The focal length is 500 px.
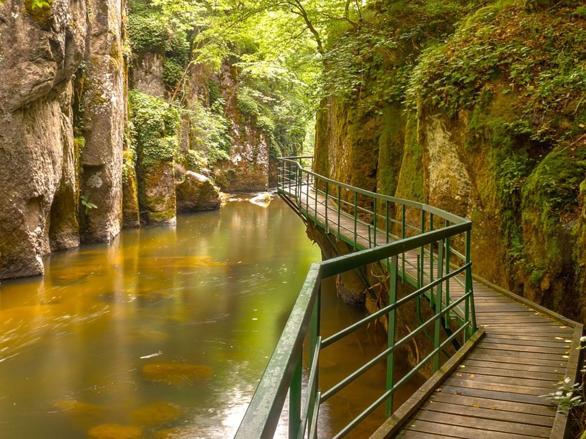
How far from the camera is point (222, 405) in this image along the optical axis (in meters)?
7.35

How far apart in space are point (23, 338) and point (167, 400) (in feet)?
13.3

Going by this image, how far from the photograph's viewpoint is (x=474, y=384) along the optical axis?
13.5ft

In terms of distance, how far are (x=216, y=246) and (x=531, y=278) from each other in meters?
13.6

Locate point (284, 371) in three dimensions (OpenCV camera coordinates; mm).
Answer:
(-23, 368, 1218)

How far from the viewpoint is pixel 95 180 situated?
19.0 m

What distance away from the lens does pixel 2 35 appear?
12682 mm

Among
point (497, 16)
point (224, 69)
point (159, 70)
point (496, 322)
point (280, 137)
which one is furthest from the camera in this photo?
point (280, 137)

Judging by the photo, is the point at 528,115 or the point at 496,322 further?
the point at 528,115

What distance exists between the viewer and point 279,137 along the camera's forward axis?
38264 mm

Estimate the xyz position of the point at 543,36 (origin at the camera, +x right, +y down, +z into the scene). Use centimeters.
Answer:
(383, -281, 765)

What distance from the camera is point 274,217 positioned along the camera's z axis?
26.8 metres

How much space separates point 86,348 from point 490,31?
9144mm

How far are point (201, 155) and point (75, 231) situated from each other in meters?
11.6

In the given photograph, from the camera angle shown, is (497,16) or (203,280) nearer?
(497,16)

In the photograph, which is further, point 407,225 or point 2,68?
point 2,68

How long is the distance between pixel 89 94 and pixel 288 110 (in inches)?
776

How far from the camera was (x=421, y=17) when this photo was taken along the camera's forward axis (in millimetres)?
11662

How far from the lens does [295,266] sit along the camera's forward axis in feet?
53.0

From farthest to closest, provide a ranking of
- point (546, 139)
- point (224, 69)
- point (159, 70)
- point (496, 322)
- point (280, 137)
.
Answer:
point (280, 137)
point (224, 69)
point (159, 70)
point (546, 139)
point (496, 322)

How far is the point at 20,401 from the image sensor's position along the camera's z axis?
7361 millimetres

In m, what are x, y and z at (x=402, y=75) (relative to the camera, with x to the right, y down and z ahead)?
(2.46, -3.26, 11.19)

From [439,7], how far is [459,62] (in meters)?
4.47
